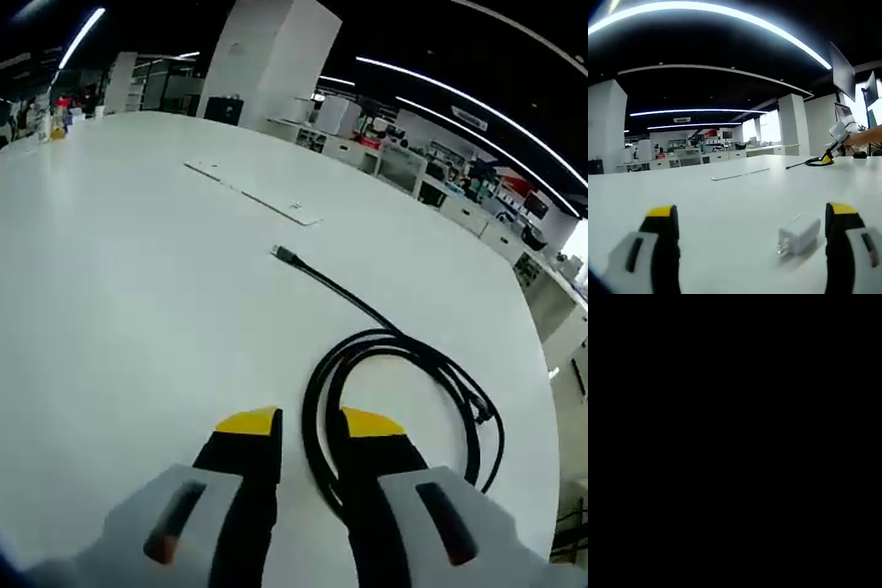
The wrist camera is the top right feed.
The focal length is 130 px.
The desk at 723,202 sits 0.30 m from the camera.
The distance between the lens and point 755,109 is 5.69 m.
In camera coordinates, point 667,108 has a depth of 4.27 m.
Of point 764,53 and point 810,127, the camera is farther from point 810,127.
